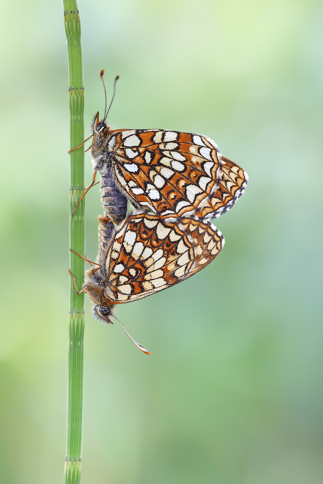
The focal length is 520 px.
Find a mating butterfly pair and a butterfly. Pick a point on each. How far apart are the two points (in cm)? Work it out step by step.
Mating butterfly pair: pixel (168, 203), depth ≈ 7.4 cm
Butterfly: pixel (167, 170), depth ≈ 7.5 cm
Offset in the image plane ≈ 0.5 cm
Depth offset = 7.5 - 7.4 = 0.1 cm
Straight-line distance = √(offset in the image plane² + depth offset²) = √(0.5² + 0.1²) = 0.5 cm
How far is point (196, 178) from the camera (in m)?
0.075
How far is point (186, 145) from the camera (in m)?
0.075
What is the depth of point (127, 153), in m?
0.077
